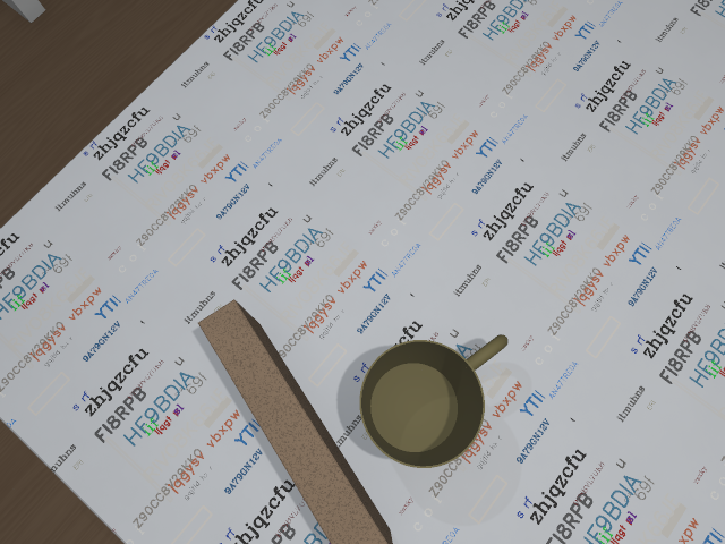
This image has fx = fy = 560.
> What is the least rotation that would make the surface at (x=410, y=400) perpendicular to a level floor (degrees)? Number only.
90
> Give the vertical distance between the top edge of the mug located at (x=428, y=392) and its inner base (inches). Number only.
3
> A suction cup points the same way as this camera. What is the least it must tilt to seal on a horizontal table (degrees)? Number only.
16
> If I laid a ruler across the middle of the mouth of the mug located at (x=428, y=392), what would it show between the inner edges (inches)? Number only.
3
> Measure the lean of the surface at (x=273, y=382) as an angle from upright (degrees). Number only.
90
